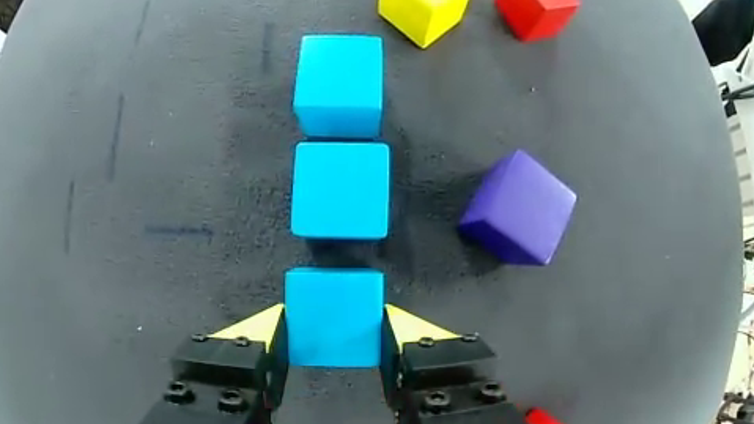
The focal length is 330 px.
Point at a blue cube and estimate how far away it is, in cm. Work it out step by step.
Position in the image: (340, 66)
Edges: (296, 86), (383, 86)
Size in the image = 383 - 296 = 87 px
Real size ≈ 3.0 cm
Depth = focal length · real size / size in the image = 330 · 3.0 / 87 = 11.4 cm
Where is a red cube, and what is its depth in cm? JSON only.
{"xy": [535, 2], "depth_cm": 11.7}
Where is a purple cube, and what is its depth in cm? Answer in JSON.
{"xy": [518, 212], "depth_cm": 9.7}
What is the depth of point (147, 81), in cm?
15.2
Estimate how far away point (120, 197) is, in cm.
13.9
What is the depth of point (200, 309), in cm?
12.6
